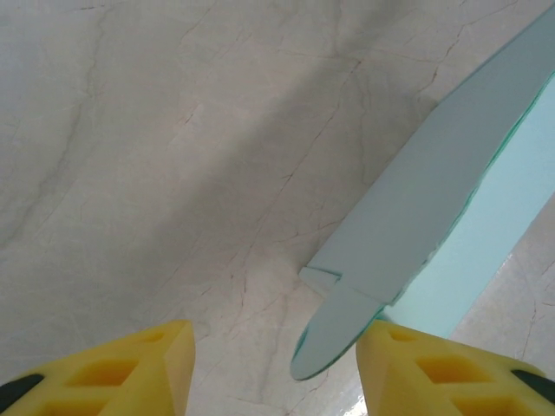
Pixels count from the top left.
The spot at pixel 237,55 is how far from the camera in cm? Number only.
24.0
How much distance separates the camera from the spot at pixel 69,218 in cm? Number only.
22.2
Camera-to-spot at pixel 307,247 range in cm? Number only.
22.0
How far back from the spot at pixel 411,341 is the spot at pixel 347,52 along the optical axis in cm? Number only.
16.5
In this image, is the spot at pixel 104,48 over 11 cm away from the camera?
Yes
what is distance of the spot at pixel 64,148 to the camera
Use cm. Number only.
22.9
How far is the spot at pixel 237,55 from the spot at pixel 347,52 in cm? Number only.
7.8
